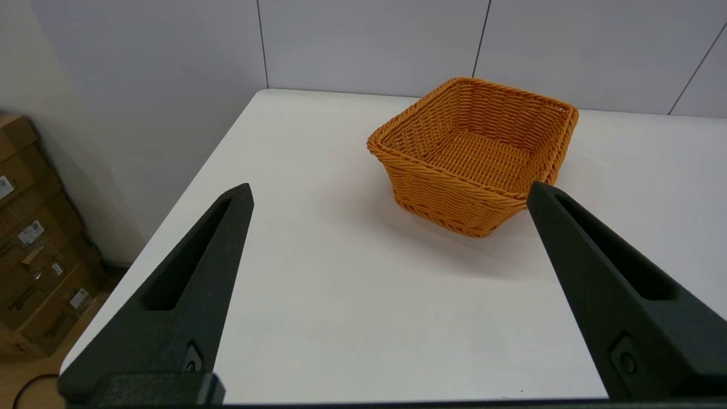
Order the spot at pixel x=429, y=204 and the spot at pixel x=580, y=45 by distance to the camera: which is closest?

spot at pixel x=429, y=204

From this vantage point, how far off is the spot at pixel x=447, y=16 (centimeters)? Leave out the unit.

56.4

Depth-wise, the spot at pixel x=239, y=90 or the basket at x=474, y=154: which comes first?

basket at x=474, y=154

